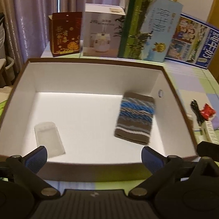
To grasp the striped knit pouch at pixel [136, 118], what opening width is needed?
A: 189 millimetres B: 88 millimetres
B: 88 millimetres
